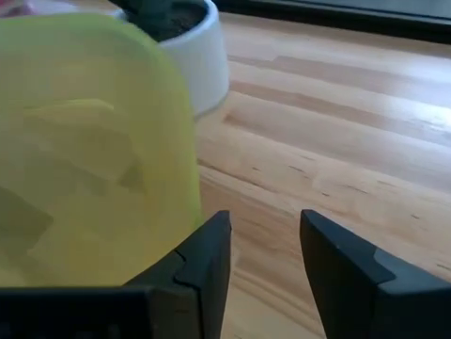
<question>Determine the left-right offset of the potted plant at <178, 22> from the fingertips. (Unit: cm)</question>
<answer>Left 6.1 centimetres.</answer>
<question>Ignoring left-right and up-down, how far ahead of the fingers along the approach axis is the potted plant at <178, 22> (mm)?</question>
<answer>~178 millimetres.</answer>
